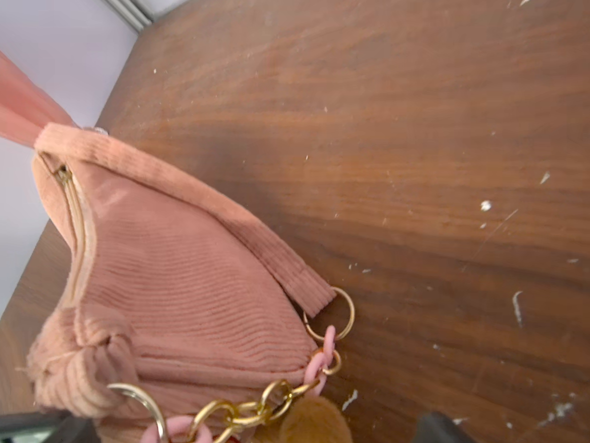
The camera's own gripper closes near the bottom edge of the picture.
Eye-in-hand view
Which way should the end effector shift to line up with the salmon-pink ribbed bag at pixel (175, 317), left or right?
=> Left.
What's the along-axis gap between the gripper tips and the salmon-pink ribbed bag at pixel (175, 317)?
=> 6.4 centimeters.
